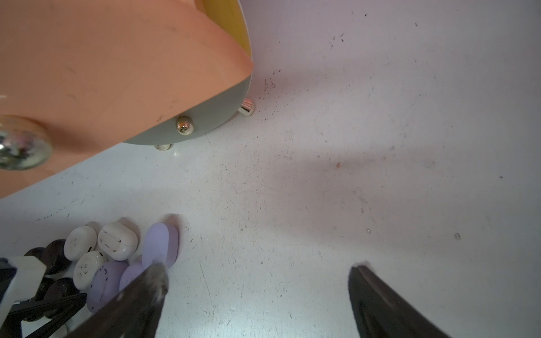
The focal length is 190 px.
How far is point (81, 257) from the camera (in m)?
0.284
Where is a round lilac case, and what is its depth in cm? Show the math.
Location: (160, 244)
Endpoints: (142, 245), (178, 247)
Apparent size = √((178 − 142)² + (247 − 245)²) = 36 px
Real size ≈ 5.0 cm
Depth = focal length × real size ÷ apparent size = 190 × 5.0 ÷ 36 = 26.4 cm
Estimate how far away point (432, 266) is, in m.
0.186
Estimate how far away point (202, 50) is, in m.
0.082
